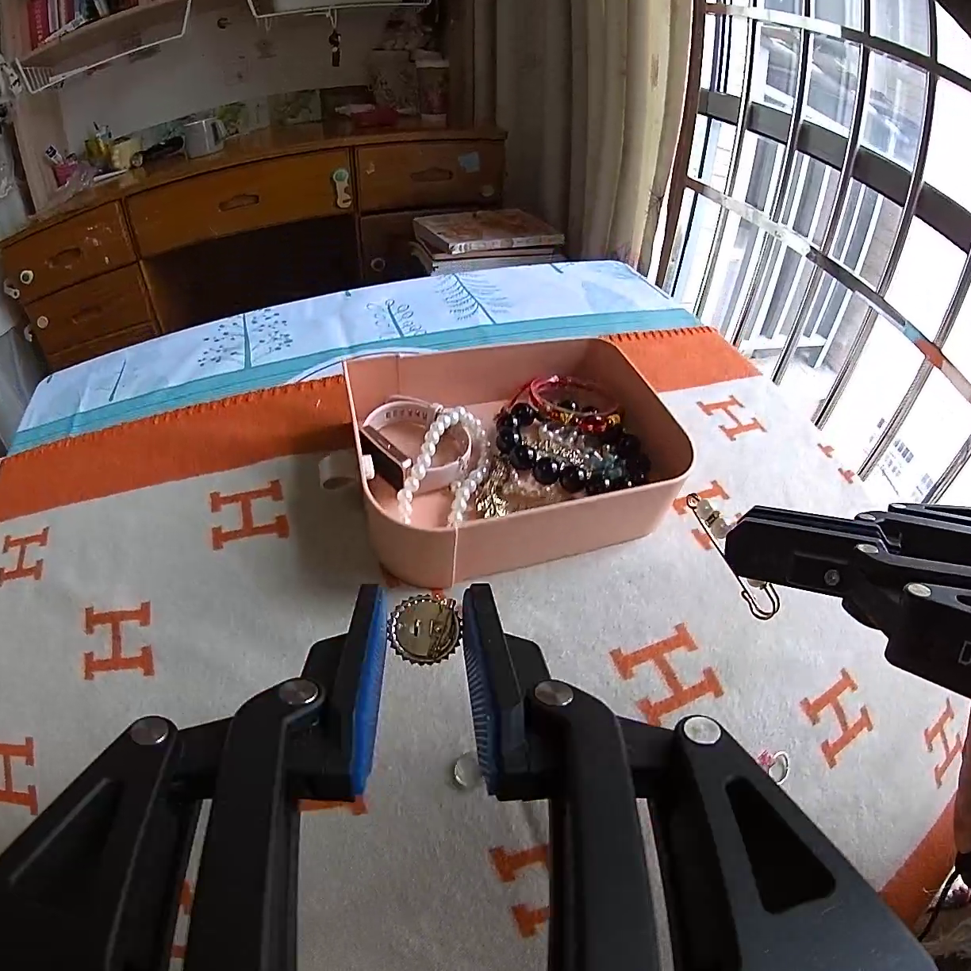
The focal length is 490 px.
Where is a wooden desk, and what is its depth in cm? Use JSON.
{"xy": [259, 210], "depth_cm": 88.5}
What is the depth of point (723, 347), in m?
0.379
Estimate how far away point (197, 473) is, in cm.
29.4
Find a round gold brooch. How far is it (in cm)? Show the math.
Position in the image: (426, 628)
Endpoints: (423, 594), (423, 665)
Size in pixels = 665 - 594 = 71 px
Real size ≈ 1.9 cm
Depth = focal length * real size / size in pixels = 490 * 1.9 / 71 = 13.1 cm
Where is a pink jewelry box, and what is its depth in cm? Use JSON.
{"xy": [546, 531], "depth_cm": 22.1}
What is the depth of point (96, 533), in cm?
26.2
